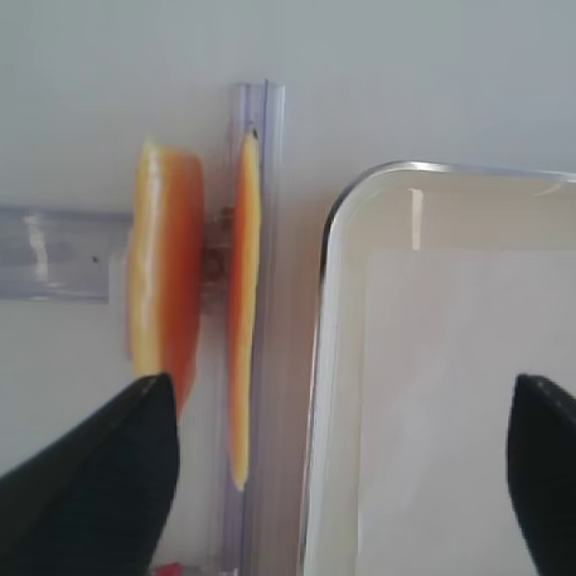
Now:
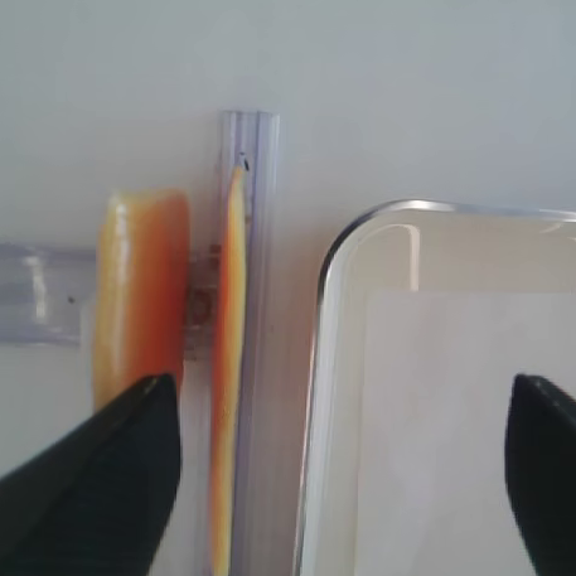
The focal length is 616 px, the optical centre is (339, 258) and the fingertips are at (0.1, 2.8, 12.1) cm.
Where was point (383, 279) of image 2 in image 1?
[385, 238]
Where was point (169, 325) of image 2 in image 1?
[188, 280]
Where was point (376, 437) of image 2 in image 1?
[377, 389]
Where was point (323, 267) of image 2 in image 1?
[326, 227]
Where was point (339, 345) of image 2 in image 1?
[342, 302]
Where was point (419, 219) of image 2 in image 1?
[419, 180]
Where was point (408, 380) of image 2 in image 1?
[409, 334]
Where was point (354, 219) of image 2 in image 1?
[354, 180]
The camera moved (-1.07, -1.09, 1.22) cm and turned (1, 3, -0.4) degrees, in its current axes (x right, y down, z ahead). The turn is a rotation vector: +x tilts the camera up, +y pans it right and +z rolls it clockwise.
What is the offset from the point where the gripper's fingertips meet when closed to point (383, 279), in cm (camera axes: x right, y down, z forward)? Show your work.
Same point in image 1: (385, 238)
Lens distortion: small
Corrected for the turn = (385, 238) rotated by (-1, -3, 0.4) degrees = (353, 249)
Disparity in x = 353 - 383 = -30 px
Pixels from centre = 353 - 339 = 14 px
Depth = (focal length · move right - pixels from centre · move ahead) / disparity = (616 · (-1.07) - 14 · 1.22) / (-30) = (-659.12 - 17.08) / (-30) = -676.2 / (-30) = 22.5 cm
Right of the camera = (x - centre x) · depth / focal length = (383 - 339) · 22.5 / 616 = 1.6 cm
Down from the camera = (y - centre y) · depth / focal length = (279 - 258) · 22.5 / 616 = 0.8 cm
Offset = (right, down, depth) - fingertips = (1.6, 0.8, 22.5) - (0.1, 2.8, 12.1) = (1.5, -2.0, 10.4) cm
If I closed now, would that point be between the fingertips? no
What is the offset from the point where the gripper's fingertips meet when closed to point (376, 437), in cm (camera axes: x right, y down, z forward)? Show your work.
Same point in image 1: (377, 389)
Lens distortion: small
Corrected for the turn = (377, 389) rotated by (-1, -3, 0.4) degrees = (344, 400)
Disparity in y = 400 - 437 = -37 px
Pixels from centre = 400 - 258 = 142 px
Depth = (focal length · move down - pixels from centre · move ahead) / disparity = (616 · (-1.09) - 142 · 1.22) / (-37) = (-671.44 - 173.24) / (-37) = -844.68 / (-37) = 22.8 cm
Right of the camera = (x - centre x) · depth / focal length = (376 - 339) · 22.8 / 616 = 1.4 cm
Down from the camera = (y - centre y) · depth / focal length = (437 - 258) · 22.8 / 616 = 6.6 cm
Offset = (right, down, depth) - fingertips = (1.4, 6.6, 22.8) - (0.1, 2.8, 12.1) = (1.3, 3.8, 10.7) cm
If I closed now, would that point be between the fingertips? no
